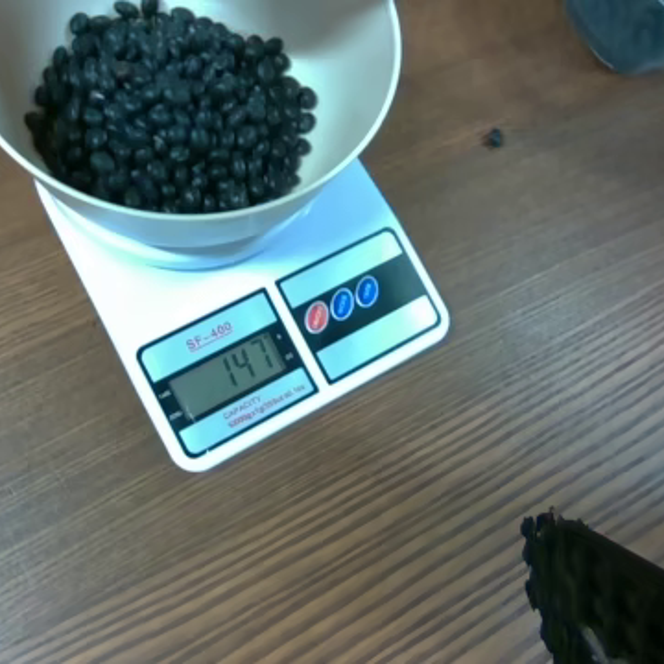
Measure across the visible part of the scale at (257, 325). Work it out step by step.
Actual size ~ 15.0 cm
Edge pixels: (110, 334), (379, 192)
Apparent size = sqrt((379 - 110)**2 + (334 - 192)**2) = 304 px
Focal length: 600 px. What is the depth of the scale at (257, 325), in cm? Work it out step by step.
Depth = focal length * actual size / apparent size = 600 * 15.0 / 304 = 29.6 cm
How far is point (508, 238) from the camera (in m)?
0.33
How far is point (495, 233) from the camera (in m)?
0.33
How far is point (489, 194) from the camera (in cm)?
34.0
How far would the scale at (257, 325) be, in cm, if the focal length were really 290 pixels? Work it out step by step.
Depth = focal length * actual size / apparent size = 290 * 15.0 / 304 = 14.3 cm
